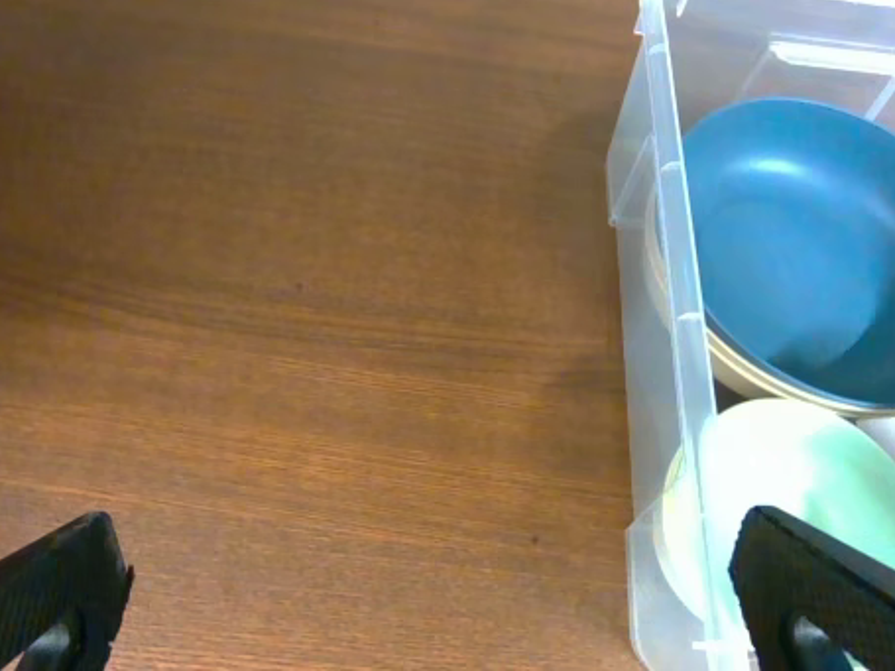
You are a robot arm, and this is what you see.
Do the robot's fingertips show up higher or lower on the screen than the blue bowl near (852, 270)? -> lower
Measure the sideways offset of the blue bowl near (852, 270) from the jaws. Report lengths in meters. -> 0.272 m right
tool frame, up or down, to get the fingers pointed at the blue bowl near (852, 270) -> down
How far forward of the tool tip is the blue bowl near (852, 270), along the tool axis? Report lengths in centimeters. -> 31.6 cm
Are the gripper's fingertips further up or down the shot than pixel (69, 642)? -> up
